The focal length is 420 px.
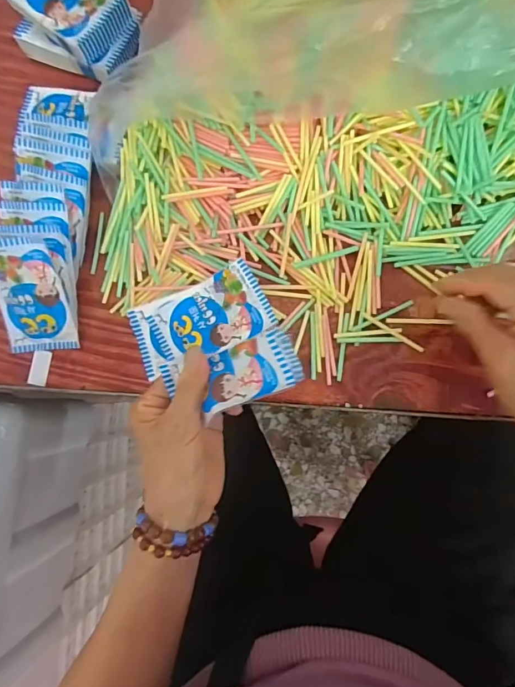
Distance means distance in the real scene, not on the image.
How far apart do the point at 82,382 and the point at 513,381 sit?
0.355m

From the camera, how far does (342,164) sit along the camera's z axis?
365 mm

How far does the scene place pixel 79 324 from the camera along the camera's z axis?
1.303ft

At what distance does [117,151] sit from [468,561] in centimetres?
54.3

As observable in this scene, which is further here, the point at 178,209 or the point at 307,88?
the point at 178,209

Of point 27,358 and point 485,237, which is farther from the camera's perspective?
point 27,358

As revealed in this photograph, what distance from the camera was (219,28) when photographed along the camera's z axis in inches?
13.14

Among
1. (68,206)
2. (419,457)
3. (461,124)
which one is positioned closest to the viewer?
(461,124)

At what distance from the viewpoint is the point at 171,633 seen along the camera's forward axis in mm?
320

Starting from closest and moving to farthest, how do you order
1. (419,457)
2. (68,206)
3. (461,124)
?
(461,124)
(68,206)
(419,457)

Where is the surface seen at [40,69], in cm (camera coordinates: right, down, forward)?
(-22.9, -29.0, 43.8)

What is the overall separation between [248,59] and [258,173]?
0.091 meters

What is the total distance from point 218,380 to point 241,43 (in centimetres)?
27.8

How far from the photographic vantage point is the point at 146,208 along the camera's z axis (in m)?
0.387

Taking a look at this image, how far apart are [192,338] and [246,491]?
0.238m

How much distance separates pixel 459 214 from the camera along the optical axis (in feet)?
1.194

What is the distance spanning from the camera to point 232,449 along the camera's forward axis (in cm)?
53.0

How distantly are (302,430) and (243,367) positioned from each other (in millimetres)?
736

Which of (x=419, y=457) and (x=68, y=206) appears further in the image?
(x=419, y=457)

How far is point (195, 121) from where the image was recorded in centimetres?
37.3

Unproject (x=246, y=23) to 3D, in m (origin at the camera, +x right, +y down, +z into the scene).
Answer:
(-0.009, -0.261, 0.329)

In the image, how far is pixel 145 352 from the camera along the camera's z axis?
0.385 m

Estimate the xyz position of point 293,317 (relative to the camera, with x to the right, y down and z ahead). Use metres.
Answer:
(0.033, -0.024, 0.379)
